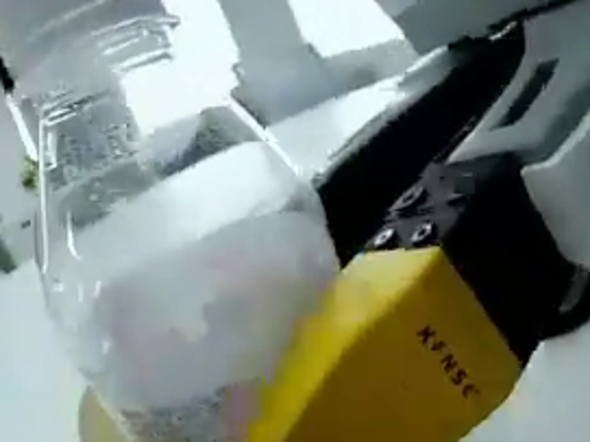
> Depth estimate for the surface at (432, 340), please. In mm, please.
It's 60mm away.
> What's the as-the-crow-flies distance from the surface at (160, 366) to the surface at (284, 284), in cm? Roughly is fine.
Somewhere around 2cm.
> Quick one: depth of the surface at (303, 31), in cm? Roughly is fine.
288cm from the camera.
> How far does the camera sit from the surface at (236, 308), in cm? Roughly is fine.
Somewhere near 7cm.
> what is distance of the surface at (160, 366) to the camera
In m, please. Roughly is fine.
It's about 0.06m away.
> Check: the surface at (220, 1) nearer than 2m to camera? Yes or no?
No
